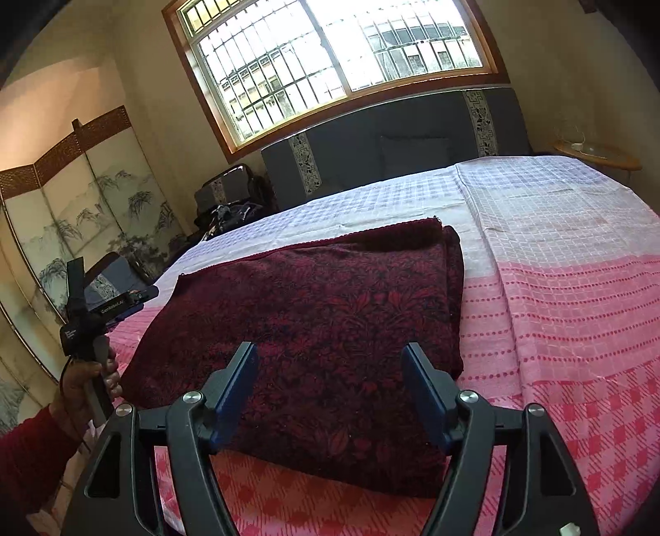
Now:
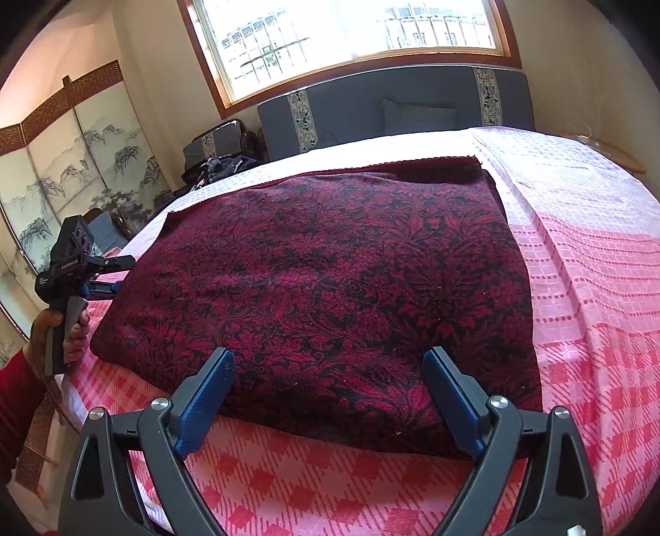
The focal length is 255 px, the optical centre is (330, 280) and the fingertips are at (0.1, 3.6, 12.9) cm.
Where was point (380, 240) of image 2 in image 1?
[331, 318]
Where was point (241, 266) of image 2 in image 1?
[233, 336]
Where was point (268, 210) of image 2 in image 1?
[255, 286]
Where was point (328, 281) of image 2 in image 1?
[288, 353]
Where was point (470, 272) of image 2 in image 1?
[398, 342]
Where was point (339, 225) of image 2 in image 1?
[304, 304]
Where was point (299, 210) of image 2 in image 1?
[277, 288]
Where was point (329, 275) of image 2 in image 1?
[290, 348]
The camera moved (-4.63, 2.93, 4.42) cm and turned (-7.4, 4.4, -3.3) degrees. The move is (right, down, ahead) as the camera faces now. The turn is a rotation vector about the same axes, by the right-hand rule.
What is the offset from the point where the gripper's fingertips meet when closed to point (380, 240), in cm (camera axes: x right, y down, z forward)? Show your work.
In image 1: (331, 318)
Lens distortion: small
Without the rotation = (331, 318) rotated by (7.4, -4.4, 3.3) degrees = (310, 284)
Shift in x = 310 - 380 = -70 px
Pixels from centre = 310 - 330 = -20 px
Depth = (focal length · move right - pixels from centre · move ahead) / shift = (255 · (-4.63) - (-20) · 4.42) / (-70) = (-1180.65 - (-88.4)) / (-70) = -1092.25 / (-70) = 15.6 cm
Right of the camera = (x - centre x) · depth / focal length = (380 - 330) · 15.6 / 255 = 3.1 cm
Down from the camera = (y - centre y) · depth / focal length = (240 - 280) · 15.6 / 255 = -2.4 cm
From the fingertips = (right, down, depth) - fingertips = (3.1, -2.4, 15.6) - (0.1, 3.6, 12.9) = (3.0, -6.0, 2.7) cm
Between the fingers? no
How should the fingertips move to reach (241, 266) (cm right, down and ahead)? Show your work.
In image 1: (233, 336)
Lens distortion: too large to triangulate
Depth ≈ 18.3 cm
Right of the camera ≈ -6.7 cm
Down from the camera ≈ -1.1 cm
From the fingertips = (right, down, depth) - fingertips = (-6.7, -1.1, 18.3) - (0.1, 3.6, 12.9) = (-6.8, -4.7, 5.4) cm
Between the fingers? no
